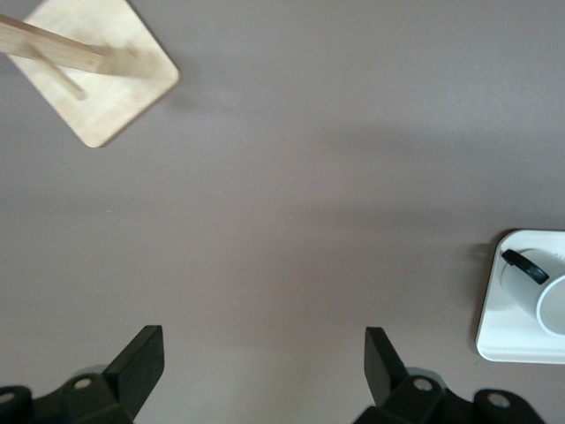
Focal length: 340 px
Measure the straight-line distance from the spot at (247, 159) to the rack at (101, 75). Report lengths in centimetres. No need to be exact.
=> 21 cm
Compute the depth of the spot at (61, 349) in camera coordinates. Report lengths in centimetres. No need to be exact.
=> 55 cm
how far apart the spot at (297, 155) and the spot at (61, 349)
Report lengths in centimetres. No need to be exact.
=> 49 cm
